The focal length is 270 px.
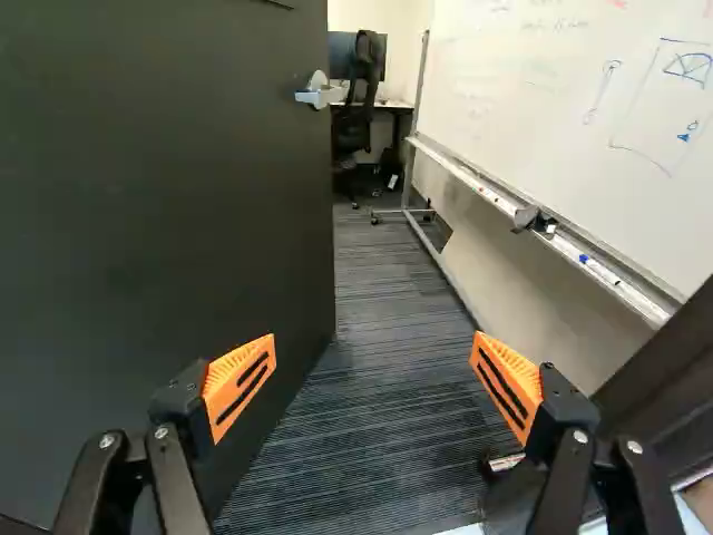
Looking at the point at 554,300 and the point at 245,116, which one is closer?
the point at 245,116

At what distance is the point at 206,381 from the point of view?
12.8cm

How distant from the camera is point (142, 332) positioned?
17.62 inches

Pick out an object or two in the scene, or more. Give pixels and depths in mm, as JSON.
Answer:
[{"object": "wheeled whiteboard", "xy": [557, 113], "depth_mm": 790}, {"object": "desk chair", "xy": [359, 95], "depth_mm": 2089}]

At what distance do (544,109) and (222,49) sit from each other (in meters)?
0.915

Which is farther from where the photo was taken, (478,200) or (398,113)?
(398,113)

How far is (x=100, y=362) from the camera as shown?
401mm

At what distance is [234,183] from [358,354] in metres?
0.924

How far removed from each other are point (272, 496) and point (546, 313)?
1.145 meters

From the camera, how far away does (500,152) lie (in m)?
1.053

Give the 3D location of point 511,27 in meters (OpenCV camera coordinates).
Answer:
(0.533, -0.923, 0.952)

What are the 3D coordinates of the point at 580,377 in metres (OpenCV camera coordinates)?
(0.720, 0.329, 0.879)

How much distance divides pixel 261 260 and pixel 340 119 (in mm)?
1907

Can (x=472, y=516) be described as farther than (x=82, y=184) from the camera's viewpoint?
Yes

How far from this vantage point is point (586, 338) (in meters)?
0.856

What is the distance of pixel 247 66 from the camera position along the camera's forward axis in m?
0.470

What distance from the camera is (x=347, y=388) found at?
1.108 meters

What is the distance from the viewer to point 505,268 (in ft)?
4.070
